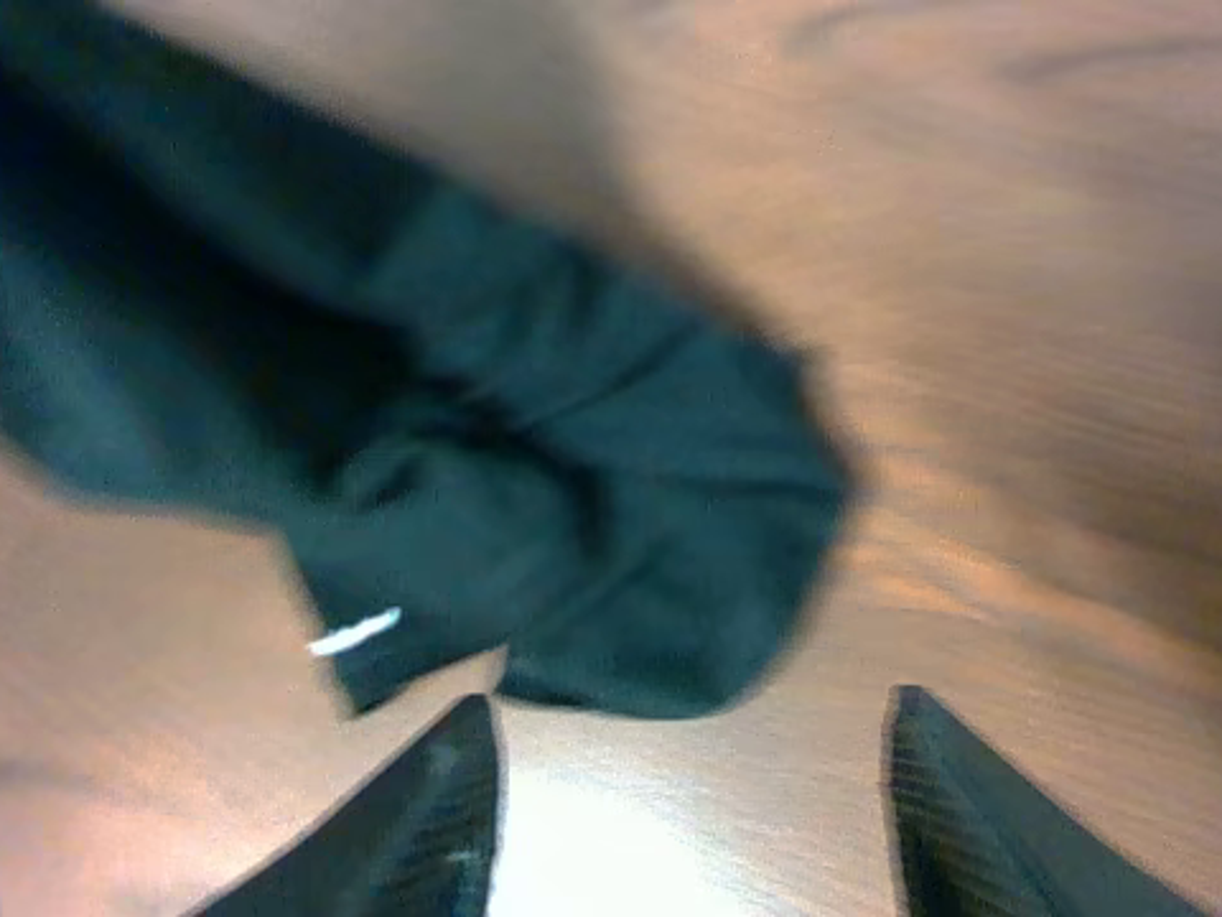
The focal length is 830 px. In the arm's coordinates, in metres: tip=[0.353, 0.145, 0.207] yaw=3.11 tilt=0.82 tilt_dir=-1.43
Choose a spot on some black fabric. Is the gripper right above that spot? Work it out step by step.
Black fabric: at (398, 441)
Where the gripper would land: (798, 774)
Offset right in the picture ~ -0.156 m
Offset up in the picture ~ 0.127 m
Picture right, in the arm's axes = (cos(yaw), sin(yaw)) = (cos(3.11), sin(3.11)) = (-1.000, 0.032)
Picture up, in the arm's axes = (-sin(yaw), cos(yaw)) = (-0.032, -1.000)
Move = offset right * picture right + offset up * picture up = -0.156 * (-1.000, 0.032) + 0.127 * (-0.032, -1.000) = (0.152, -0.132) m
New position = tip + move = (0.353, 0.145) + (0.152, -0.132) = (0.505, 0.013) m
Distance to move = sqrt(0.152**2 + (-0.132)**2) = 0.201 m
Lined up (within 0.02 m)? 0.201 >= 0.02, so no
